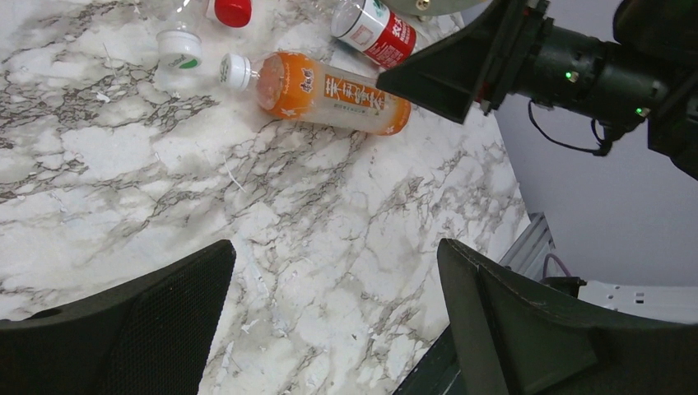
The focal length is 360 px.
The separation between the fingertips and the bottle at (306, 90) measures 22.2 centimeters.
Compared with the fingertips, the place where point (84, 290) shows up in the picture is lower.
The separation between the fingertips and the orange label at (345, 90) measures 24.7 centimeters.
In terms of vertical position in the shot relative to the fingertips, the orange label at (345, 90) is further up.
